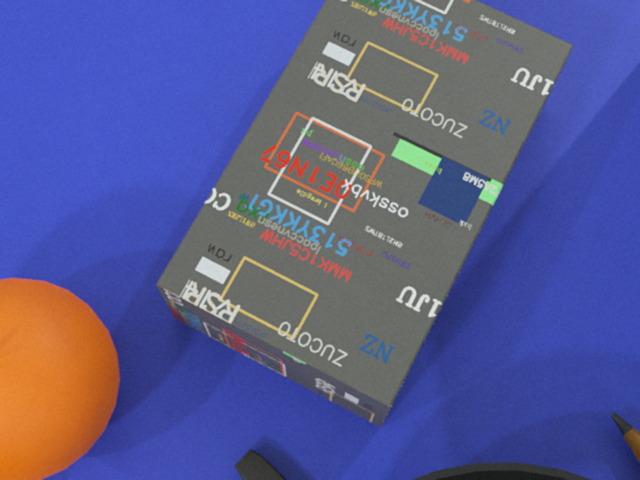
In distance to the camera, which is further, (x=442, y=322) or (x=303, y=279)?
(x=442, y=322)

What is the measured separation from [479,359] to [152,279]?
0.492 ft

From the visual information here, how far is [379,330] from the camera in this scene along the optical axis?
0.405m

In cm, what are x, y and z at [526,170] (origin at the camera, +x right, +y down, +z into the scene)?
(9.6, -3.2, 49.0)

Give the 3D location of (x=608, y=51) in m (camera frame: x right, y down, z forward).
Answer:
(0.139, -0.091, 0.508)

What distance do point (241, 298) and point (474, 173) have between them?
10.7 centimetres

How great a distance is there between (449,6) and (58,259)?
0.676 feet

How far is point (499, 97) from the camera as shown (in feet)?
1.428

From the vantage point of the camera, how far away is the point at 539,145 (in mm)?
493

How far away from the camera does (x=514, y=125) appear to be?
43.1cm

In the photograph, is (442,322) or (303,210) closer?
(303,210)

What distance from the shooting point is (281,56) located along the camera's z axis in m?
0.506

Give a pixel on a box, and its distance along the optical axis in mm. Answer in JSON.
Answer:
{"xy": [363, 191], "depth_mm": 422}

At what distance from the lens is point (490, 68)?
1.441ft

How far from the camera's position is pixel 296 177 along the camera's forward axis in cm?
42.4

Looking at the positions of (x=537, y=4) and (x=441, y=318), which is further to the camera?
(x=537, y=4)

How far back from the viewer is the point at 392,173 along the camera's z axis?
0.425 metres

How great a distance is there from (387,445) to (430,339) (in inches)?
1.98
